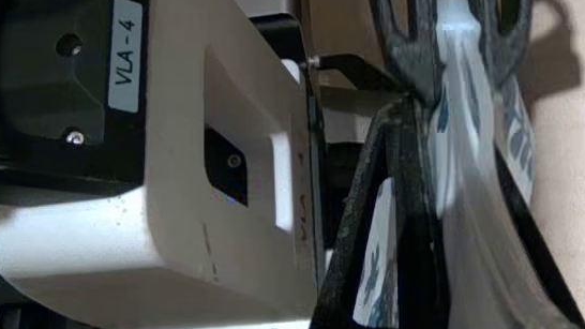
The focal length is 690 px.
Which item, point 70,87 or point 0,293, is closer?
point 70,87

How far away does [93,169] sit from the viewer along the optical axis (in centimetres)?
22.5

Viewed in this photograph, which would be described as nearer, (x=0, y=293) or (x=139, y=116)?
(x=139, y=116)

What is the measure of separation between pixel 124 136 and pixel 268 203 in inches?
7.71

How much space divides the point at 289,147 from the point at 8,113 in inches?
8.44

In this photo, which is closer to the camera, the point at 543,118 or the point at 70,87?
the point at 70,87

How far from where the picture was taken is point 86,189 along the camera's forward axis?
9.00 inches

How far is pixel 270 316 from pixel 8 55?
0.22 m

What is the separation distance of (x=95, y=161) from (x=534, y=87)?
0.21m

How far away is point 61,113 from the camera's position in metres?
0.23

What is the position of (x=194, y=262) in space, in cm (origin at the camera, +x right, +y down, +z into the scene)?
(-3.6, 3.6, 26.7)

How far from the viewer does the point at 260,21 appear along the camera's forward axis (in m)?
0.48

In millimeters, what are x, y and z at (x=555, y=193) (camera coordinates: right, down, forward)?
(124, 13, 317)

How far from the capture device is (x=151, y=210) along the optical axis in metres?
0.24

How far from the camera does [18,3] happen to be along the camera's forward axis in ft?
0.81

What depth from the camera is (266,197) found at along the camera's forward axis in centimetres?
42.4

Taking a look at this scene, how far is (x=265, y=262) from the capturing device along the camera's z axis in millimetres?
354

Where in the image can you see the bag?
[493, 292]
